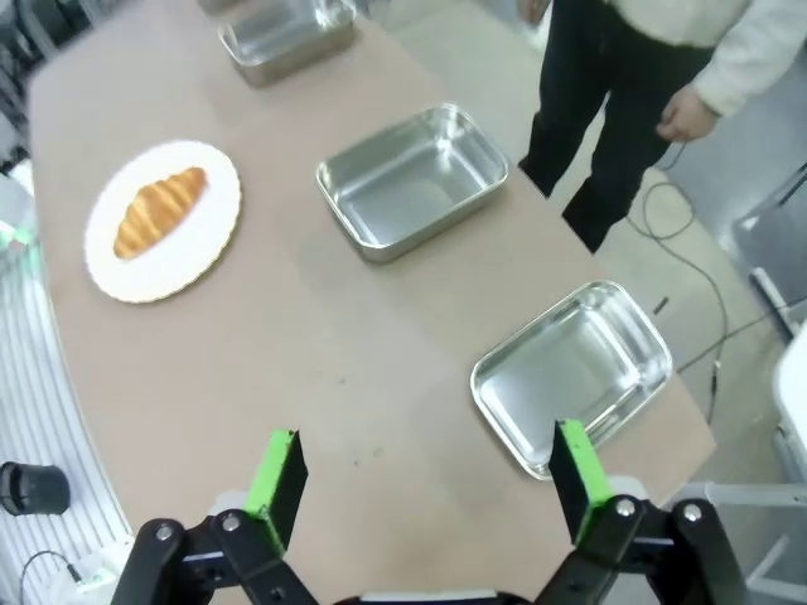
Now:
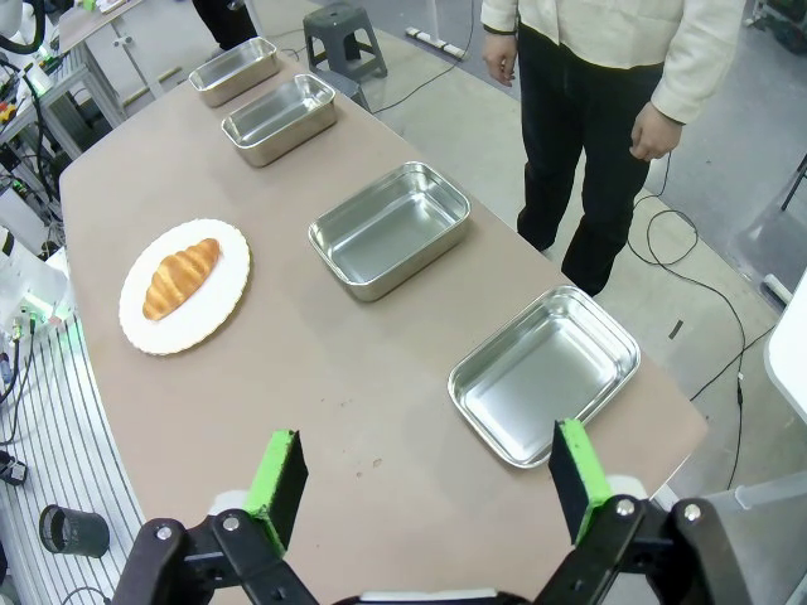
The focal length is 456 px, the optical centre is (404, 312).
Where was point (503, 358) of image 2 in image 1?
[527, 349]
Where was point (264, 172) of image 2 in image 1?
[263, 92]
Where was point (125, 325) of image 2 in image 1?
[91, 263]
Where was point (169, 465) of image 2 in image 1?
[138, 433]
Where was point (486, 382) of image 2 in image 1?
[503, 374]
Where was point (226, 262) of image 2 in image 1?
[212, 196]
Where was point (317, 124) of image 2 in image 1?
[329, 44]
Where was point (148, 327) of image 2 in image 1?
[117, 266]
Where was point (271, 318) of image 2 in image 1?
[263, 269]
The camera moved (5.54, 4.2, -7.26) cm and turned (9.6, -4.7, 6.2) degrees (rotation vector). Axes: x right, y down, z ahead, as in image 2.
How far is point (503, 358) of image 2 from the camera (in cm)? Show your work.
In image 1: (527, 349)
Lens distortion: small
Without the rotation = (527, 349) rotated by (-9.6, 4.7, -6.2) degrees = (580, 413)
Disparity in x = 580 - 503 = 77 px
Pixels from centre = 580 - 404 = 176 px
Depth = (focal length × move right - pixels from centre × move ahead) / disparity = (456 × 5.54 - 176 × (-7.26)) / 77 = (2526.24 - (-1277.76)) / 77 = 3804 / 77 = 49.4 cm
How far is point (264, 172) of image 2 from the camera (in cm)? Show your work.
In image 1: (263, 92)
Lens distortion: too large to triangulate
Estimated depth ≈ 70.2 cm
